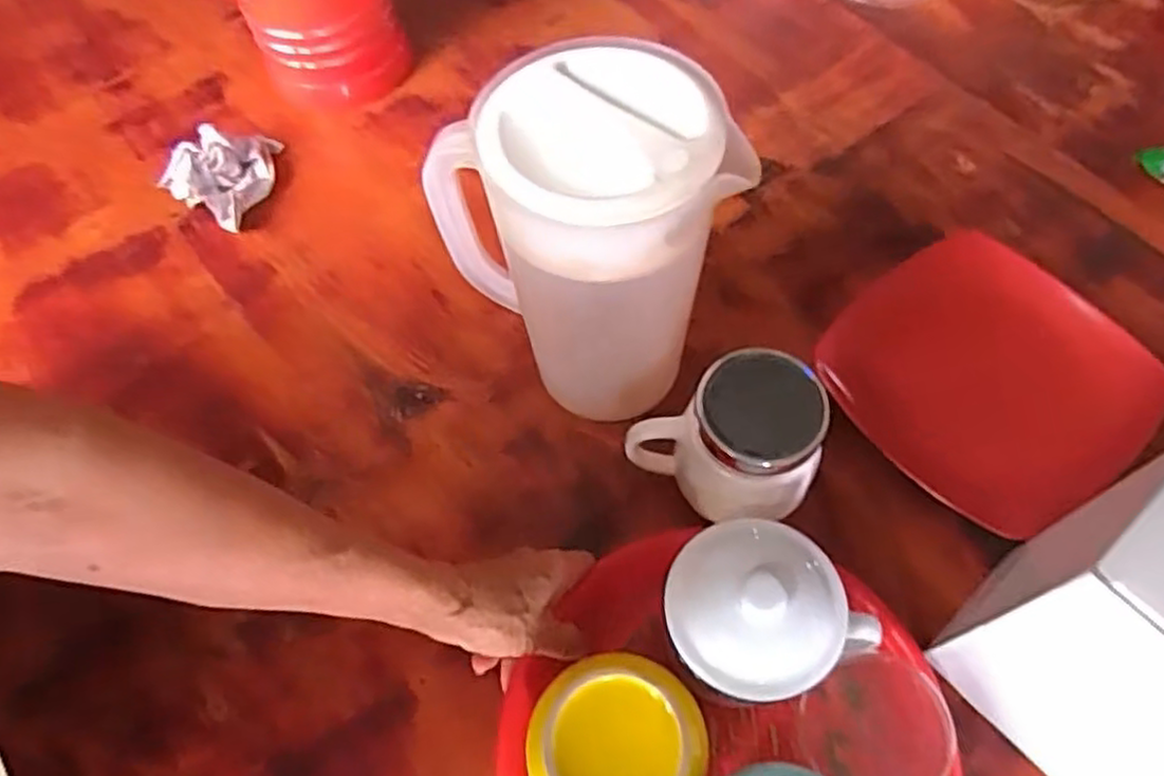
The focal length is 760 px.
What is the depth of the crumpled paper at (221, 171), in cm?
65.1
